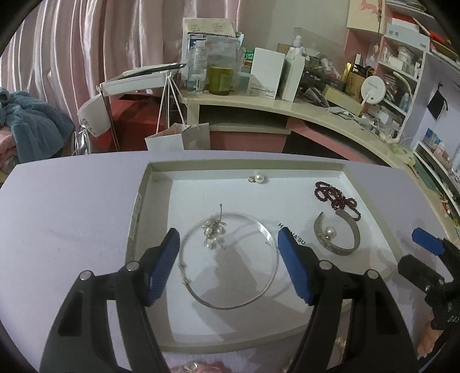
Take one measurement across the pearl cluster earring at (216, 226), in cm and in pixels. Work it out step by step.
Real span ≈ 2.4 cm
Edge pixels: (202, 228), (225, 225)
Span in pixels = √((225 - 202)² + (228 - 225)²) = 23 px
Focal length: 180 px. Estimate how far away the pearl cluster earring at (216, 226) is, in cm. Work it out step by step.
Distance = focal length · real span / span in pixels = 180 · 2.4 / 23 = 18.8 cm
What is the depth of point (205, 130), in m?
0.525
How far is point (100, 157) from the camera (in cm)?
23.5
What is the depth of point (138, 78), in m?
0.364
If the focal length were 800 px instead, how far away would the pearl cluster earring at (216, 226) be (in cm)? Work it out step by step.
Distance = focal length · real span / span in pixels = 800 · 2.4 / 23 = 83.5 cm
